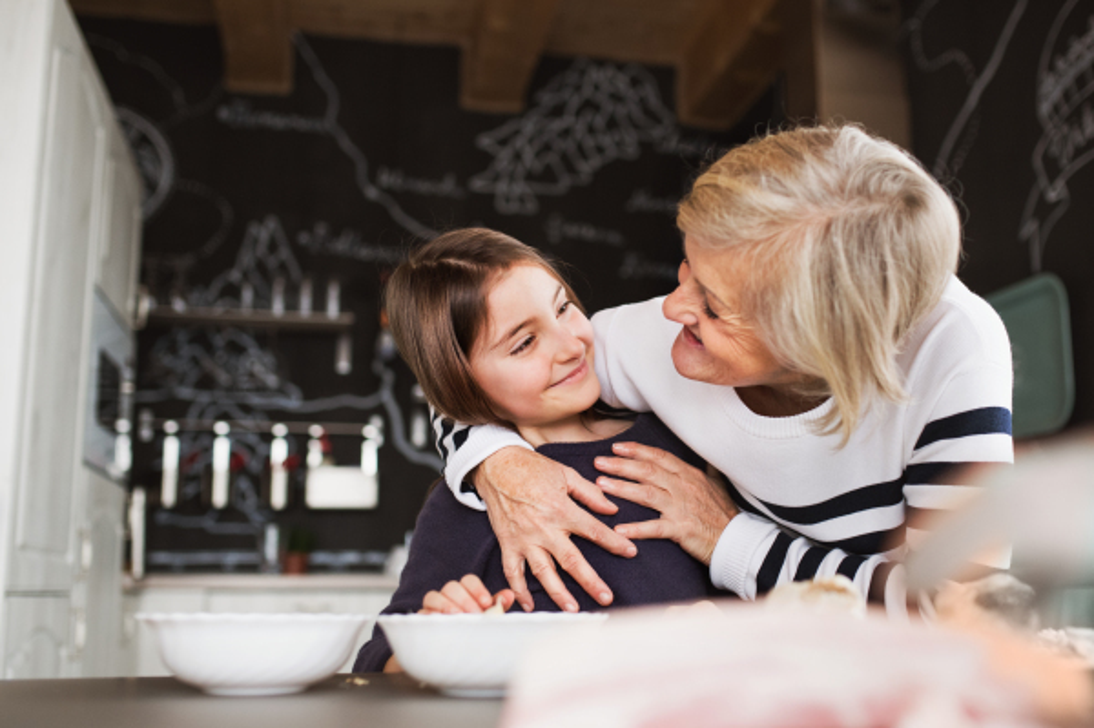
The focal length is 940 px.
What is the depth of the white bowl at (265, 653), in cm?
60.7
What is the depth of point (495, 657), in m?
0.591
